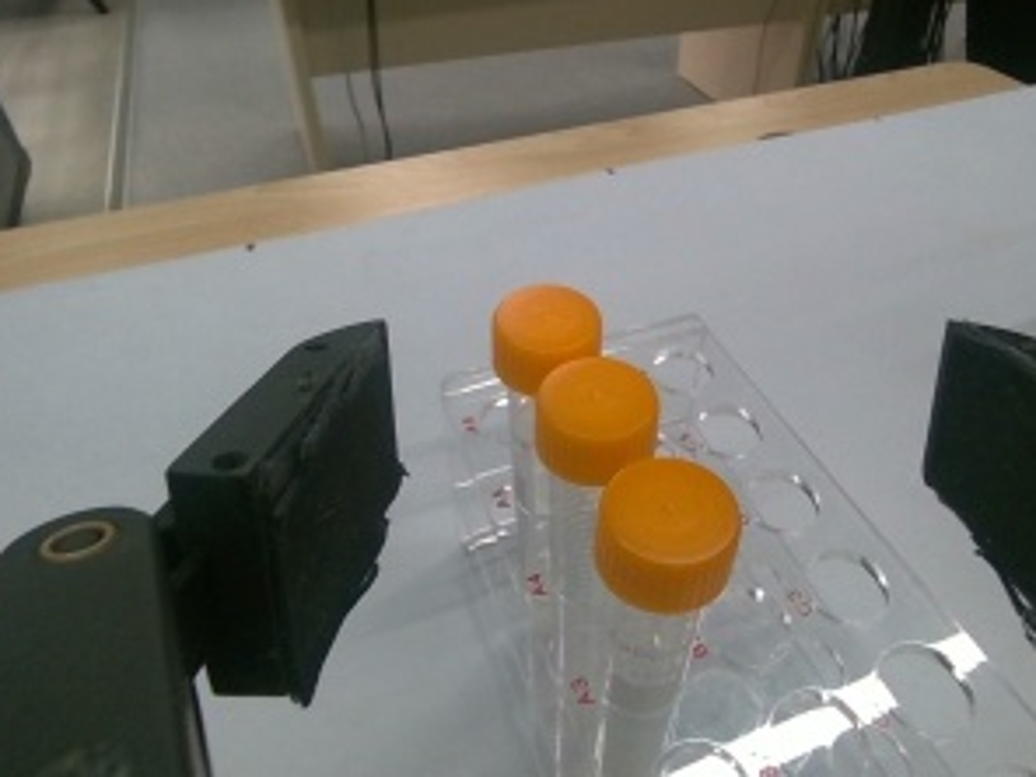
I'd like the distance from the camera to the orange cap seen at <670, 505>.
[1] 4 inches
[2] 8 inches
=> 1
